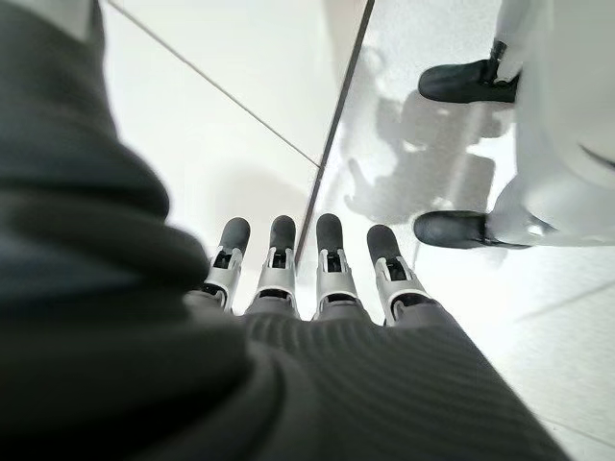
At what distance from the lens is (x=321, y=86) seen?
0.438 metres

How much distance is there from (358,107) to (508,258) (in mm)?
368

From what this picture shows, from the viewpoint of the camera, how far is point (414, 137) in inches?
19.98

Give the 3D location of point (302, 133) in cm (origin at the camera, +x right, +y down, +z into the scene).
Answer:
(3.0, -15.3, 42.8)

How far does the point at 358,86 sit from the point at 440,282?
0.396 m

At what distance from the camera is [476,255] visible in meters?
0.459

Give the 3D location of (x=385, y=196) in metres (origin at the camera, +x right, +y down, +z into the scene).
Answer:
(0.191, -0.070, 0.524)

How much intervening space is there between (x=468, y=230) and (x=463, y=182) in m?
0.094

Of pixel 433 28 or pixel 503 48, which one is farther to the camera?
pixel 433 28

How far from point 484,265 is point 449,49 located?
37.7 centimetres

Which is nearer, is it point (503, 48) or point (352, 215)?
point (503, 48)

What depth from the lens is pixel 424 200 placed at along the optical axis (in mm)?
496

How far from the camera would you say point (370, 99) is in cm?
54.4

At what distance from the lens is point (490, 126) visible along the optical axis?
1.505 feet

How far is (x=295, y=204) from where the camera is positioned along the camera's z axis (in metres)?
0.475

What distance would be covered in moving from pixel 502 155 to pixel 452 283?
0.724ft

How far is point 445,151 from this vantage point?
486 millimetres

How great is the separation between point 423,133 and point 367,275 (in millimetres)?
273

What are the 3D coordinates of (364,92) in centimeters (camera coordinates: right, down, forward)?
(15.9, -27.5, 54.9)

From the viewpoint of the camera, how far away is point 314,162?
1.611ft

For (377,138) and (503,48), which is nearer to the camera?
(503,48)
